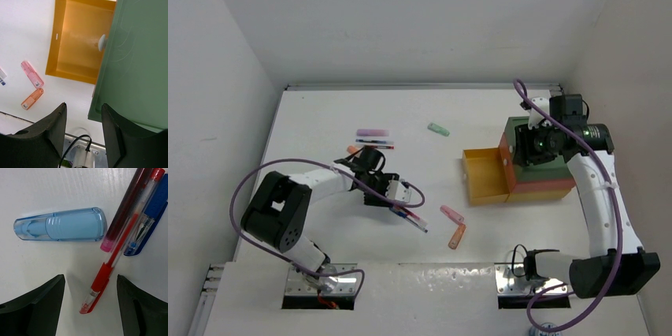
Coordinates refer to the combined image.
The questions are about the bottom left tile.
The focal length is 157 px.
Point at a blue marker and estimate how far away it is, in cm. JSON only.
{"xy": [61, 224], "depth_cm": 13.0}
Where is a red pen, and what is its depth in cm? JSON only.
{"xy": [103, 275], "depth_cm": 14.4}
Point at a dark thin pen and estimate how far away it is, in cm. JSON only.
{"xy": [126, 202], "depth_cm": 11.6}
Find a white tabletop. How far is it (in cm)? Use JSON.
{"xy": [15, 187], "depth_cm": 13.9}
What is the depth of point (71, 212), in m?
0.126
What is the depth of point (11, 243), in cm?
16.4
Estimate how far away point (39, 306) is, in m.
0.087
